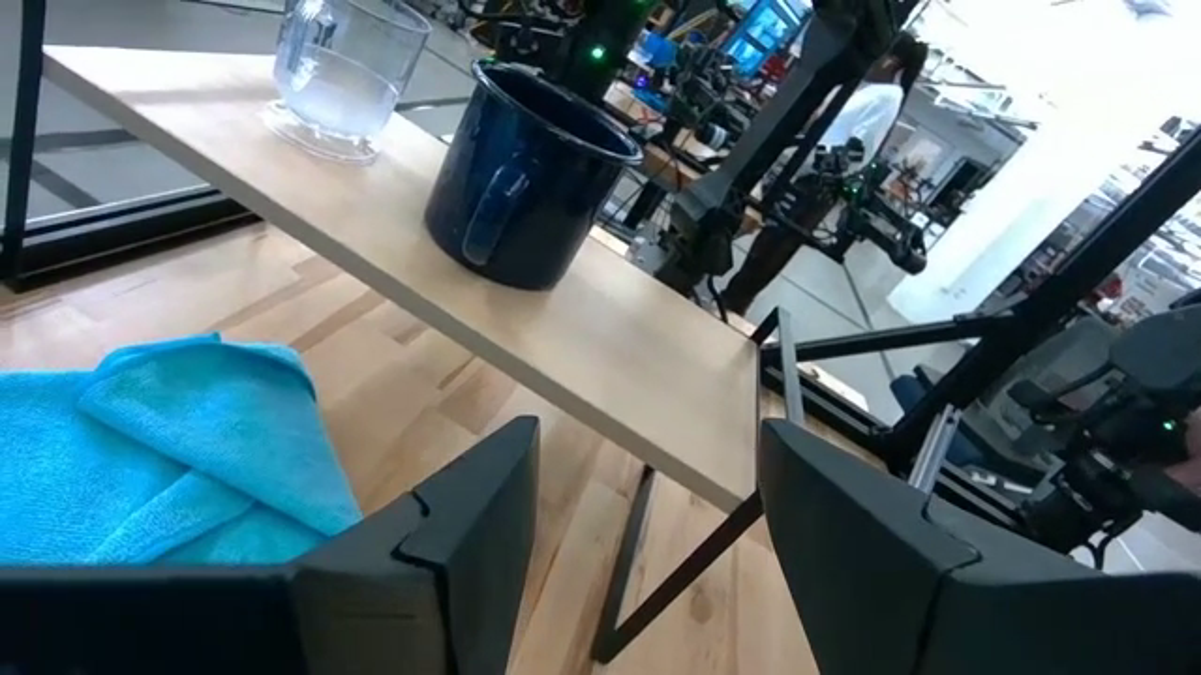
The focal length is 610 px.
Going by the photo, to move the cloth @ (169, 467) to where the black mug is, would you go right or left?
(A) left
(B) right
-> B
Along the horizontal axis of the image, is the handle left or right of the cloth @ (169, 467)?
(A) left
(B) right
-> B
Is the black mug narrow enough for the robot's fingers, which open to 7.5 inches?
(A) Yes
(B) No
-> A
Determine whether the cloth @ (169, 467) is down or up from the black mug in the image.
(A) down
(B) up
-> A
